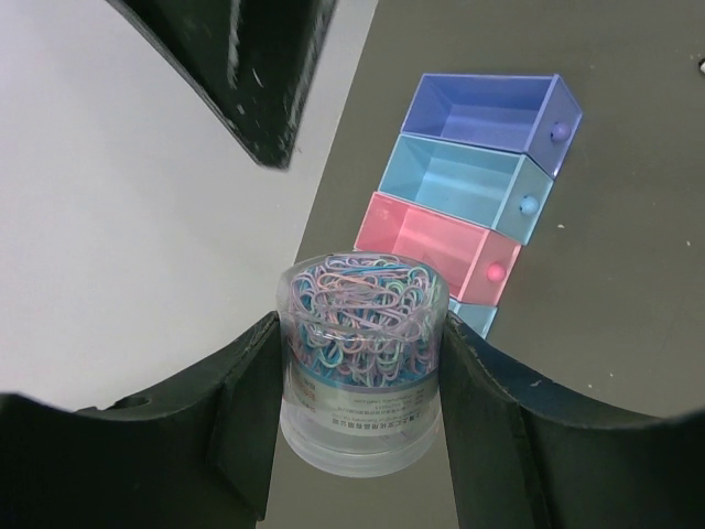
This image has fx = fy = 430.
farther from viewpoint the spot at pixel (x=198, y=403) vs the spot at pixel (x=217, y=112):
The spot at pixel (x=217, y=112).
the spot at pixel (x=581, y=285) → the spot at pixel (x=422, y=291) length:
13.1 inches.
distance from the spot at pixel (x=498, y=46) to the spot at pixel (x=210, y=251):
18.5 inches.
viewer distance to the spot at pixel (x=581, y=285):
16.2 inches.
distance camera to the spot at pixel (x=422, y=291):
5.6 inches.
